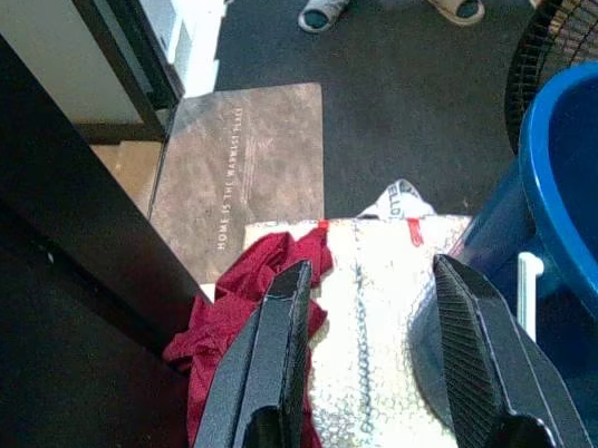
Please determine whether the spot at x=143, y=128 is closer to the camera than the red cloth @ x=248, y=285. Write 1 for yes and 0 for no.
0
The spot at x=326, y=144 — depth in centimeters?
102.5 cm
Checking: how far is the spot at x=143, y=128 from the red cloth @ x=248, y=285 in centimeters?
71.8 cm
Say the depth of the spot at x=166, y=56. Measure in centimeters.
112.6 cm
What depth would a depth sensor at the camera report for the spot at x=121, y=67 in centimeters?
96.7 cm
Depth reading at the spot at x=47, y=112 in centimeters?
29.7 cm
Which object, the spot at x=353, y=274 or the spot at x=50, y=278, has more distance to the camera?
the spot at x=353, y=274
